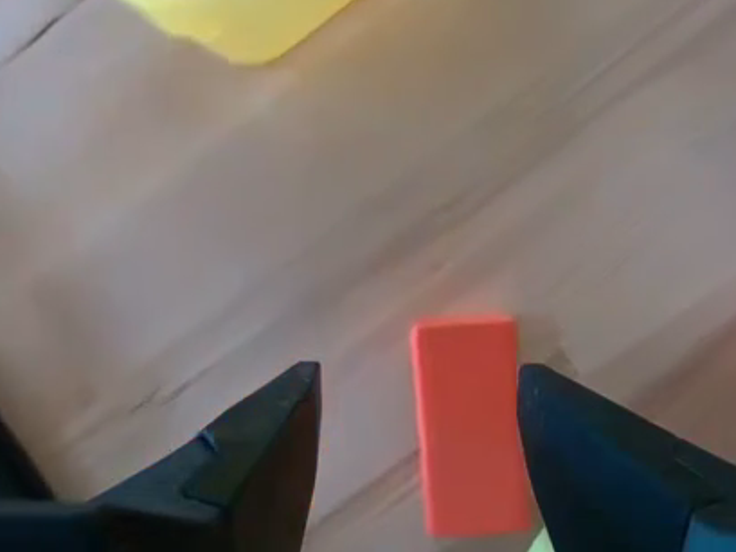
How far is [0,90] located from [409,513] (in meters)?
0.199

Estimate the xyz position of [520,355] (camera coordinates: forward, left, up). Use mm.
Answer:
(187, -50, -26)

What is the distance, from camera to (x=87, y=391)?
0.199 metres

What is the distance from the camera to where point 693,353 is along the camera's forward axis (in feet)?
0.601

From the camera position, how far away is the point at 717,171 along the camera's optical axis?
0.599ft

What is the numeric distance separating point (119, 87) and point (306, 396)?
0.156 meters

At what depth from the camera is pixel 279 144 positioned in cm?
19.4

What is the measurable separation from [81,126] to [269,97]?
0.213 ft

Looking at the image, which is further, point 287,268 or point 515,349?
point 287,268

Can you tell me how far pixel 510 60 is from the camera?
0.616ft

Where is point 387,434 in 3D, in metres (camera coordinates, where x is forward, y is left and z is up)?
(0.191, -0.007, -0.052)

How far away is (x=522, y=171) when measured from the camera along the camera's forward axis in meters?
0.188

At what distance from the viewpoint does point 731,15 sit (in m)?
0.182

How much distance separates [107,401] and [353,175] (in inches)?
4.47

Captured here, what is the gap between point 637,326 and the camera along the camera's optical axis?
18.5 centimetres

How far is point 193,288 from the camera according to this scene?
196mm

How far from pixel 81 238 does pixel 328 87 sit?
3.85 inches

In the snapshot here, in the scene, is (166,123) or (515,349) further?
(166,123)

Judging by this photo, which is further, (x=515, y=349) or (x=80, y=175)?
(x=80, y=175)

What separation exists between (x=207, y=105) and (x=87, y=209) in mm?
54

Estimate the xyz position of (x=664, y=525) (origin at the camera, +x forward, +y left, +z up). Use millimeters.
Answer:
(63, -33, -28)
